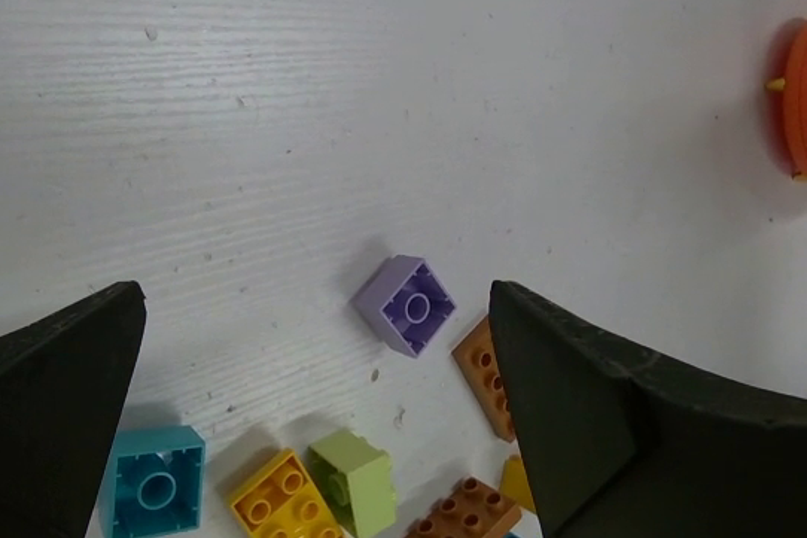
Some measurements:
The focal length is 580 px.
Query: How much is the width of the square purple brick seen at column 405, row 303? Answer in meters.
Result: 0.036m
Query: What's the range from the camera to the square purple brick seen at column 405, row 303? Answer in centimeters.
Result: 24.9cm
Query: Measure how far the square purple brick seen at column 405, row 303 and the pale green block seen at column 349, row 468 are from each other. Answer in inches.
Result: 2.8in
